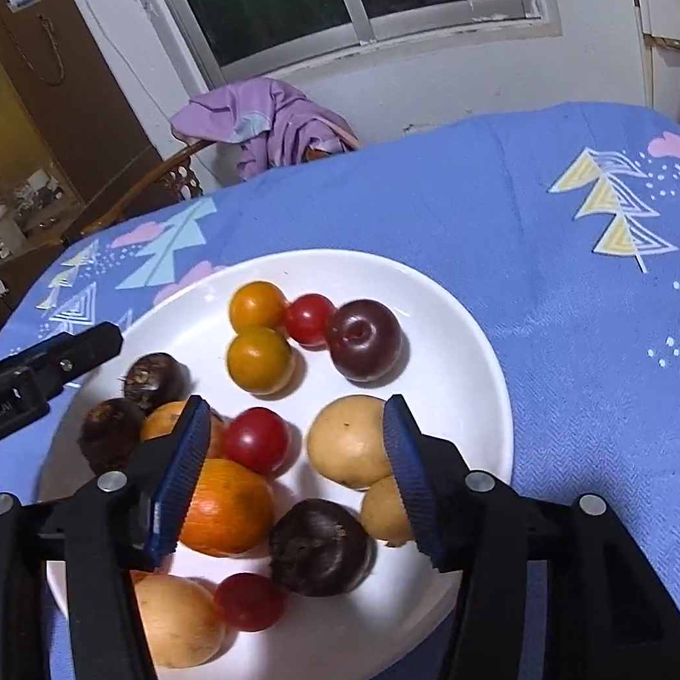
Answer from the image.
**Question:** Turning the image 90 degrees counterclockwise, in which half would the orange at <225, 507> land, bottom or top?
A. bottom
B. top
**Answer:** A

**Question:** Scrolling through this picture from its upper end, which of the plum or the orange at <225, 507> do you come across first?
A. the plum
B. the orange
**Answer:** A

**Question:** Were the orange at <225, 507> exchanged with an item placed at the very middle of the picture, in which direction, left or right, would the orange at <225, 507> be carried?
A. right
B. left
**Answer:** A

